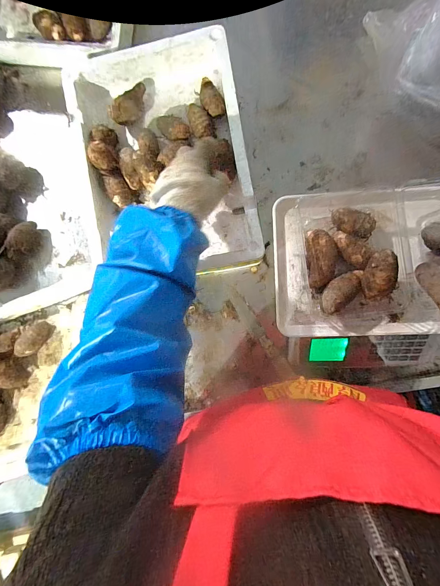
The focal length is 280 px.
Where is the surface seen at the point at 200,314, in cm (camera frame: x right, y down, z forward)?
(-3.7, 4.0, 52.1)

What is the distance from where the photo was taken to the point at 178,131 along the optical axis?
0.475 m

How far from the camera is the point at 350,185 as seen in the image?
0.489 metres

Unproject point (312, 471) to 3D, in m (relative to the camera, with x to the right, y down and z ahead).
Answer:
(0.059, 0.115, 0.180)

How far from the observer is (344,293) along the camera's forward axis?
0.367m

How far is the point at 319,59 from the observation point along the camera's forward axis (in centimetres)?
49.4

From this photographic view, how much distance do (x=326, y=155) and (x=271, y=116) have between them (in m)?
0.123

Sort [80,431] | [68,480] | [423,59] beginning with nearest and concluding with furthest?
[68,480], [80,431], [423,59]

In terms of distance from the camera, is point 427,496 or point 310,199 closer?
point 427,496

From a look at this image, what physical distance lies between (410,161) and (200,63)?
0.393 metres

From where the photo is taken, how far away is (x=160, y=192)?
0.383m

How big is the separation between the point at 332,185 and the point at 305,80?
197 millimetres

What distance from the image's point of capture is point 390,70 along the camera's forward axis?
1.485 ft

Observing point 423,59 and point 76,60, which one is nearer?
point 423,59

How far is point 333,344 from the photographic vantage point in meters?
0.450

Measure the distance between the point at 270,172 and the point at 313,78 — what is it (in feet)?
0.587

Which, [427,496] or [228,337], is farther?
[228,337]

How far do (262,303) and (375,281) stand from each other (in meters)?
0.194

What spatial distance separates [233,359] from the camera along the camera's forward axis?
0.511m

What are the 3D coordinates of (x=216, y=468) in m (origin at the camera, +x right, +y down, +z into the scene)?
(-0.003, 0.127, 0.202)

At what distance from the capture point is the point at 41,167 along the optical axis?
552 millimetres

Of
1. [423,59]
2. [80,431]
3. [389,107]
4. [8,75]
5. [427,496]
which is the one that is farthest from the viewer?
[8,75]

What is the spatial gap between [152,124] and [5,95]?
308mm
